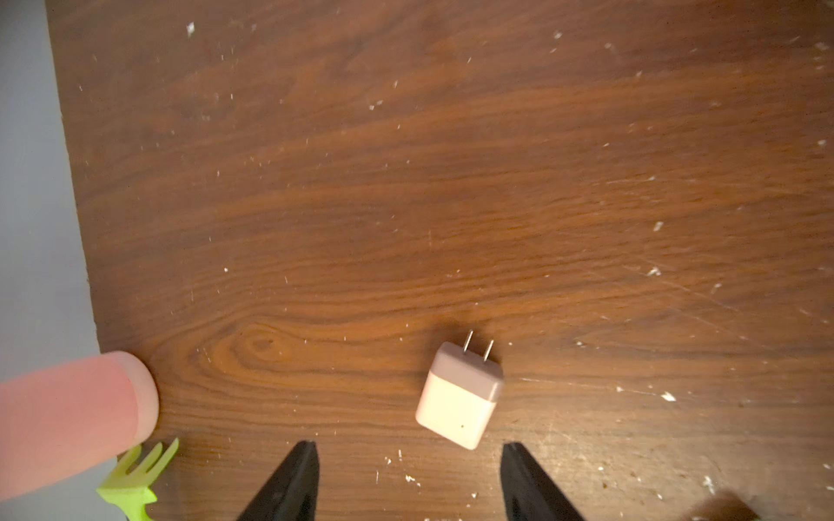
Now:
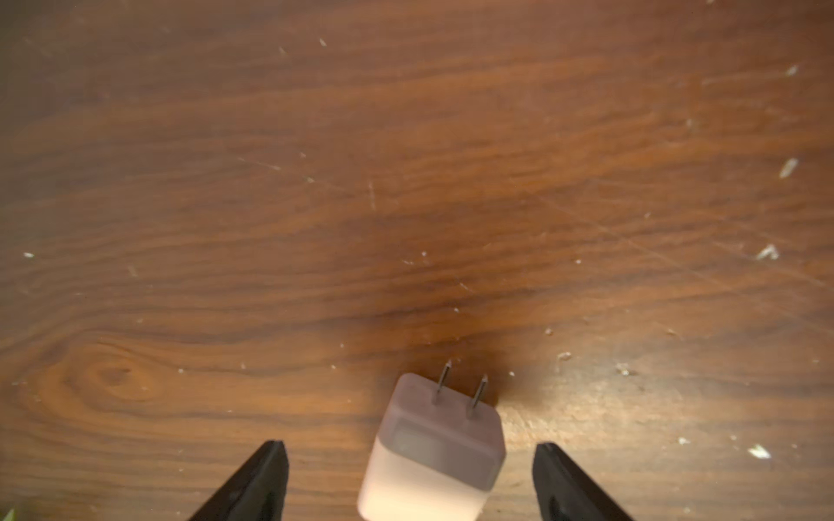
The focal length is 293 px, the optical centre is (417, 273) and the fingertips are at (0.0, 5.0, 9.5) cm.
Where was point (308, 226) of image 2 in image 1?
[392, 255]
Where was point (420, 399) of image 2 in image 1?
[455, 351]
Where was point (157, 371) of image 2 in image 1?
[290, 342]
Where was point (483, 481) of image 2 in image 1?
[490, 396]
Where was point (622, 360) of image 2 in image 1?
[576, 335]
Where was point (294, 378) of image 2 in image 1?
[376, 346]
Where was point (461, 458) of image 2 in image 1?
[478, 382]
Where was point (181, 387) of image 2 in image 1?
[304, 352]
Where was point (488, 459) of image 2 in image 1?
[493, 383]
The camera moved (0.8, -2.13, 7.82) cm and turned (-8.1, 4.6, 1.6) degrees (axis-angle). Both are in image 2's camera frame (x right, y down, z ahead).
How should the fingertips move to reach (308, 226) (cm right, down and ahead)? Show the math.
Same point in image 1: (392, 255)
Lens distortion: small
Without the rotation = (392, 255) rotated by (8.1, -4.6, -1.6) degrees = (366, 213)
Disparity in x = 366 - 308 = 58 px
Pixels from centre = 366 - 417 = -51 px
Depth = (focal length × move right - pixels from centre × move ahead) / disparity = (293 × 0.8 - (-51) × 7.82) / 58 = (234.4 - (-398.82)) / 58 = 633.22 / 58 = 10.9 cm
Right of the camera ≈ -4.1 cm
Down from the camera ≈ -1.6 cm
From the fingertips = (right, down, depth) - fingertips = (-4.1, -1.6, 10.9) - (0.0, 5.0, 9.5) = (-4.1, -6.6, 1.4) cm
Between the fingers? no
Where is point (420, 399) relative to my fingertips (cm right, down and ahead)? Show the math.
Same point in image 1: (455, 351)
Lens distortion: small
Without the rotation = (455, 351) rotated by (8.1, -4.6, -1.6) degrees = (432, 307)
Disparity in y = 307 - 399 = -92 px
Pixels from centre = 307 - 273 = 34 px
Depth = (focal length × move down - pixels from centre × move ahead) / disparity = (293 × (-2.13) - 34 × 7.82) / (-92) = (-624.09 - 265.88) / (-92) = -889.97 / (-92) = 9.7 cm
Right of the camera ≈ 0.1 cm
Down from the camera ≈ 3.9 cm
From the fingertips = (right, down, depth) - fingertips = (0.1, 3.9, 9.7) - (0.0, 5.0, 9.5) = (0.1, -1.1, 0.2) cm
Between the fingers? maybe
